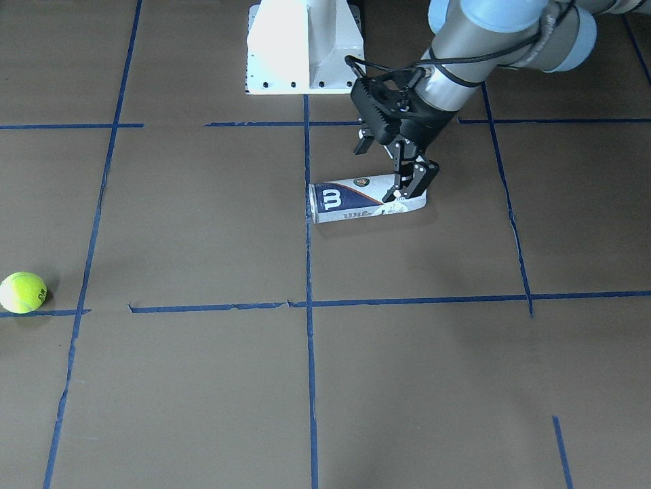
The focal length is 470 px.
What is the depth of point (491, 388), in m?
0.786
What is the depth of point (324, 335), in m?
0.811
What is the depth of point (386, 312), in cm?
83.0
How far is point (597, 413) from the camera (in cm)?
77.9
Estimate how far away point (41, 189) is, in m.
0.901
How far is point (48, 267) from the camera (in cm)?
84.3
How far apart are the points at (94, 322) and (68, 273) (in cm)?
11.0
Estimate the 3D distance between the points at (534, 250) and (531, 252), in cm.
0.7
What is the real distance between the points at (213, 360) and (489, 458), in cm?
47.6
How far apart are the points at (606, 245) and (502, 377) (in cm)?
35.1
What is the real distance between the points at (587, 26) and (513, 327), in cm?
49.4
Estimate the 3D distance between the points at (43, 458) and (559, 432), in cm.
81.4
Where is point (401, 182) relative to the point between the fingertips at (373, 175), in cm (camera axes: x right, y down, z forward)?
3.4, 1.9, -6.2
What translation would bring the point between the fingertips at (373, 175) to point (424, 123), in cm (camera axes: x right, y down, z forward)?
5.4, -4.3, -13.1
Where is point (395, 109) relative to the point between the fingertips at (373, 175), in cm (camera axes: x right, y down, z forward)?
1.3, -4.7, -17.7
